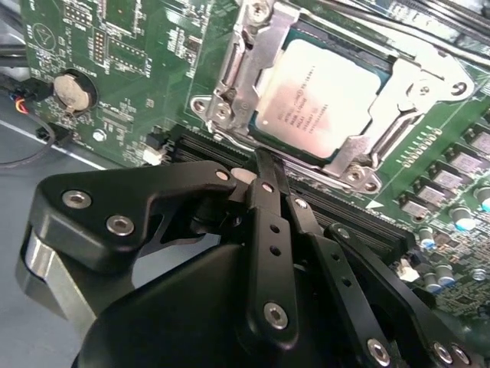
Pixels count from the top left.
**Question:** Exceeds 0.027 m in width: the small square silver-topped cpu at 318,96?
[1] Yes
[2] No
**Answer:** [1] Yes

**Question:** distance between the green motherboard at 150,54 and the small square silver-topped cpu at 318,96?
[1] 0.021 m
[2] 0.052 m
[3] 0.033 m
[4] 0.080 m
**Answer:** [4] 0.080 m

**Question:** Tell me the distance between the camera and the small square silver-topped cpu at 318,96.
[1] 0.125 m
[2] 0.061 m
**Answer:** [1] 0.125 m

